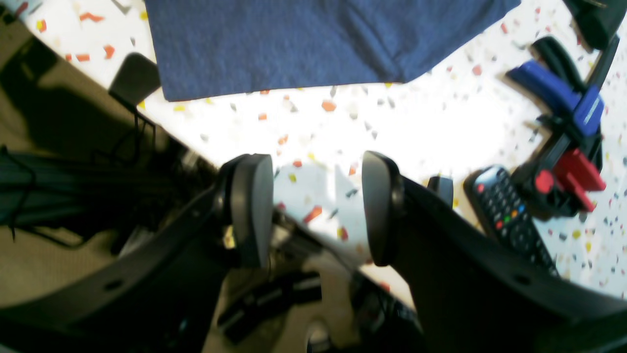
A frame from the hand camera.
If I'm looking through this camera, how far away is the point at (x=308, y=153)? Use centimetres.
approx. 25.5 centimetres

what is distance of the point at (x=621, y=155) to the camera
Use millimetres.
approx. 317 millimetres

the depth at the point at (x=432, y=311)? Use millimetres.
approx. 76 millimetres

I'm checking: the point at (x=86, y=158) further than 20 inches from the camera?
yep

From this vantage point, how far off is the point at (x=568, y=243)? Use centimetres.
approx. 30.0 centimetres

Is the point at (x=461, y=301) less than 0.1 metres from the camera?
yep

